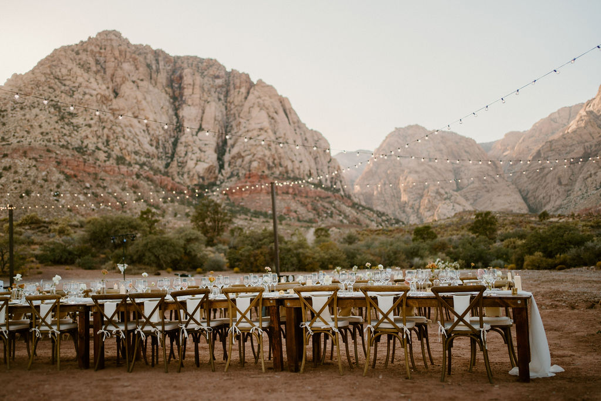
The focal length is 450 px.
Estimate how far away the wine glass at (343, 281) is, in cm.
613.7
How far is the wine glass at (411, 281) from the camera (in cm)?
659.4
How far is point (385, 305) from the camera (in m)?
5.152
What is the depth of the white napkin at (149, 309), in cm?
583.2
